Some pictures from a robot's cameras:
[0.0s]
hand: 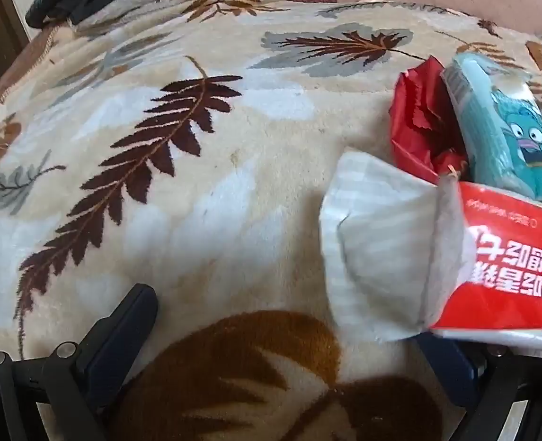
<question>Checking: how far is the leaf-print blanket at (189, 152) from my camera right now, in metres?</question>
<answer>0.155 meters.</answer>
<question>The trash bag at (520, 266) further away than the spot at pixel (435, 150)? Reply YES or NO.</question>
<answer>NO.</answer>
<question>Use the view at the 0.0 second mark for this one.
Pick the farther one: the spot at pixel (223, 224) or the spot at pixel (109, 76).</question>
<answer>The spot at pixel (109, 76).</answer>
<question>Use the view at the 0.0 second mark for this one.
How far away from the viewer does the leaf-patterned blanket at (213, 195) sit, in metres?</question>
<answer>0.136 meters.</answer>
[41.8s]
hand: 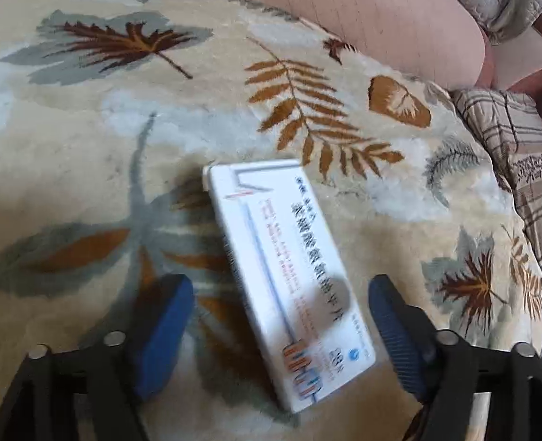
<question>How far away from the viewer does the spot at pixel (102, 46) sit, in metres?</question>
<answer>0.160 meters.</answer>
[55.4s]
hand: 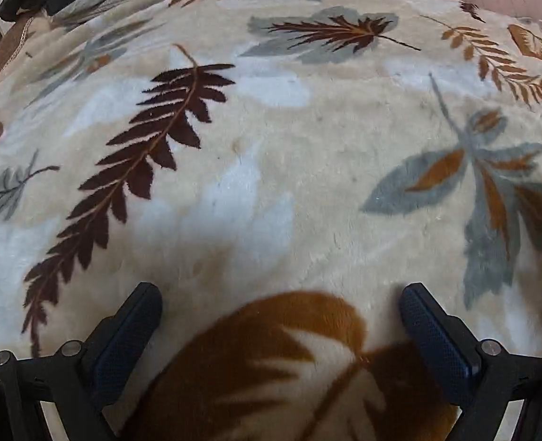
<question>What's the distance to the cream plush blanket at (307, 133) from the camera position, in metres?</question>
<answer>0.153 meters.</answer>
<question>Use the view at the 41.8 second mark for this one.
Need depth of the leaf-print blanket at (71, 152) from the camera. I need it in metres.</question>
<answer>0.118 meters.</answer>
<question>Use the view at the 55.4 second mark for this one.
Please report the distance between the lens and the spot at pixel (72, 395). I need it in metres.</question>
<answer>0.049 meters.</answer>
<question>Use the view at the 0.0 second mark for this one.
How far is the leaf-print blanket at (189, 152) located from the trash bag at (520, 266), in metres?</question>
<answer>0.158 meters.</answer>
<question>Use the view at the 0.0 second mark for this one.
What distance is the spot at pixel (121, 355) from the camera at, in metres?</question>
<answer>0.078 meters.</answer>
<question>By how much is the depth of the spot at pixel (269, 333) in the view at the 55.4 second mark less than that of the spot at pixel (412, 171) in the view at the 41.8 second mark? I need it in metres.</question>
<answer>0.156 meters.</answer>
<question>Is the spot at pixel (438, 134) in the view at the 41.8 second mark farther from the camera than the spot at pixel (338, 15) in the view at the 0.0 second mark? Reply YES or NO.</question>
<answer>YES.</answer>
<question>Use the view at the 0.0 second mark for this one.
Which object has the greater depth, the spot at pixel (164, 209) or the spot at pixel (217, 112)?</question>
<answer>The spot at pixel (217, 112).</answer>
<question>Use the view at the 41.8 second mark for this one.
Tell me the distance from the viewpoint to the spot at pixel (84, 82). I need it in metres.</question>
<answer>0.139 meters.</answer>
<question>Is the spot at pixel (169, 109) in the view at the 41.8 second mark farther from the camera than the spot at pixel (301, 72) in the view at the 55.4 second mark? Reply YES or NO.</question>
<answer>NO.</answer>
